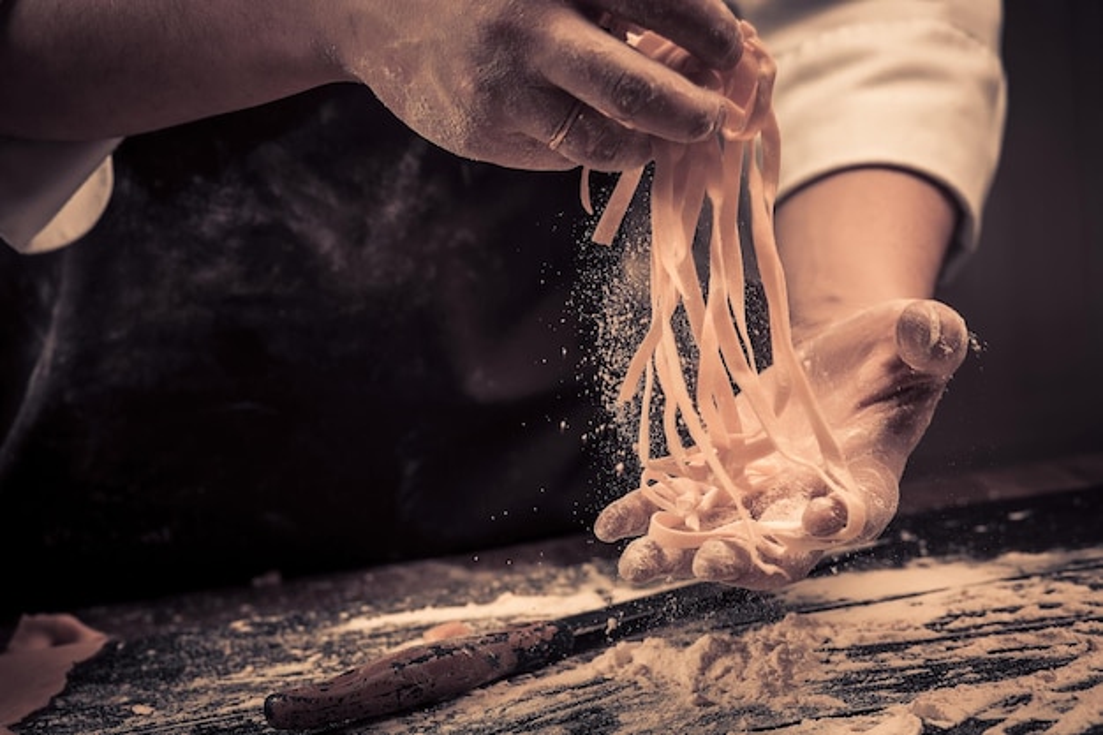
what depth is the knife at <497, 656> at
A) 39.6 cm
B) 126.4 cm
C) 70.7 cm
C
